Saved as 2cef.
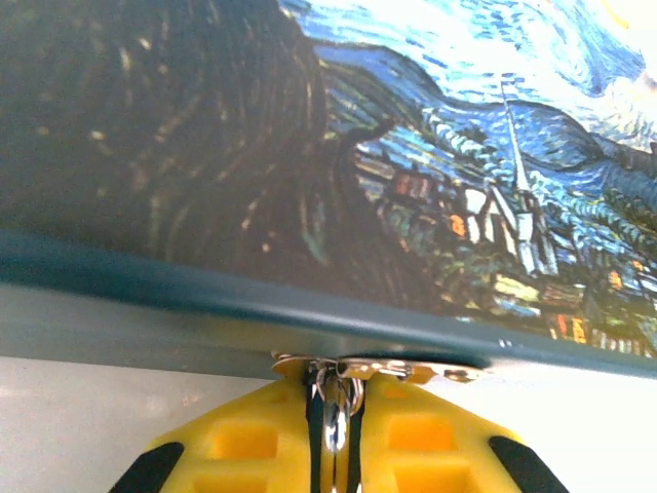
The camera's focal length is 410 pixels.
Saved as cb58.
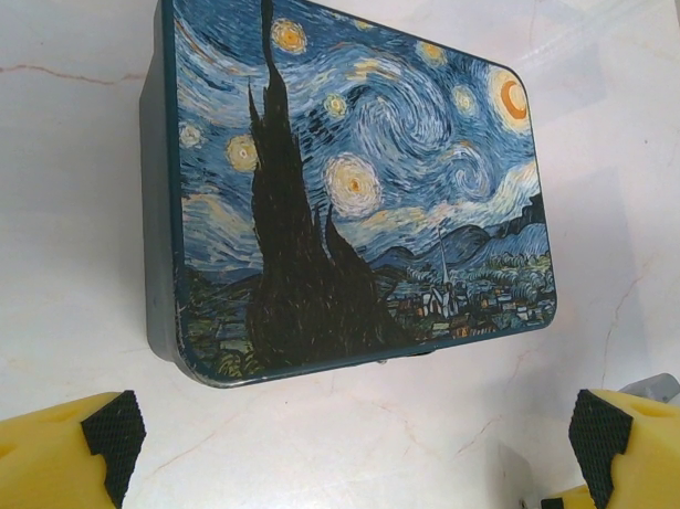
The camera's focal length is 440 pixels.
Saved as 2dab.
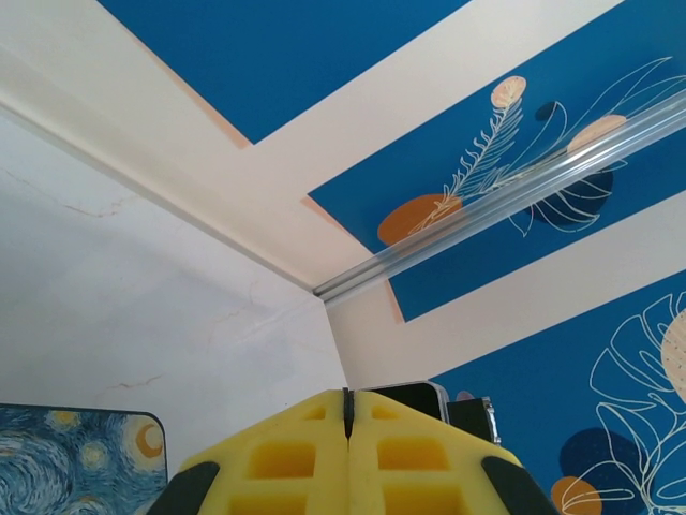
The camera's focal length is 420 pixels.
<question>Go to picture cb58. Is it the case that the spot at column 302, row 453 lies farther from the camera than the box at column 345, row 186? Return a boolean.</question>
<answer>True</answer>
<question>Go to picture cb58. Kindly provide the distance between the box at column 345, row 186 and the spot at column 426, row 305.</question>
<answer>Straight line: 0.054 metres.</answer>
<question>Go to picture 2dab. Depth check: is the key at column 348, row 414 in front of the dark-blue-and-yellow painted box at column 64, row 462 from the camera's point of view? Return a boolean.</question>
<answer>True</answer>
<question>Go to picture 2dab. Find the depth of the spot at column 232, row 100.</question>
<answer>0.460 metres, roughly.</answer>
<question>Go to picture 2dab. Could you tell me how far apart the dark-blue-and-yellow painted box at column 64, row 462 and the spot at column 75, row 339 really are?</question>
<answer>I'd say 0.145 metres.</answer>
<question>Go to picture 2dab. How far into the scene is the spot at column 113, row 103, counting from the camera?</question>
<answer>About 0.421 metres.</answer>
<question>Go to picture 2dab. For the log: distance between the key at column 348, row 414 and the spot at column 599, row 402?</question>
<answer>Estimated: 0.676 metres.</answer>
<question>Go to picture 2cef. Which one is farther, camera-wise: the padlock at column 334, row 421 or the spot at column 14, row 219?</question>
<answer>My answer is the padlock at column 334, row 421.</answer>
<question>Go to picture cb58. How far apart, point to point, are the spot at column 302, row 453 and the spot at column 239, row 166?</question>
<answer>approx 0.143 metres</answer>
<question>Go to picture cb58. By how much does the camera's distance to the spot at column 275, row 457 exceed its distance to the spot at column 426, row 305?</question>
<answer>About 0.038 metres.</answer>
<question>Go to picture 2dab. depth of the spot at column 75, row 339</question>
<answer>0.328 metres.</answer>
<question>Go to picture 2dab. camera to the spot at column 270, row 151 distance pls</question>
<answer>I'd say 0.536 metres.</answer>
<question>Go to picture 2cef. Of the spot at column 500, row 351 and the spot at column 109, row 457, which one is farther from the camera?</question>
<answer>The spot at column 109, row 457 sits farther back.</answer>
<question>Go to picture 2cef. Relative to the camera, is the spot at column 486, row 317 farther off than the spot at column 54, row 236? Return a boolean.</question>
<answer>True</answer>
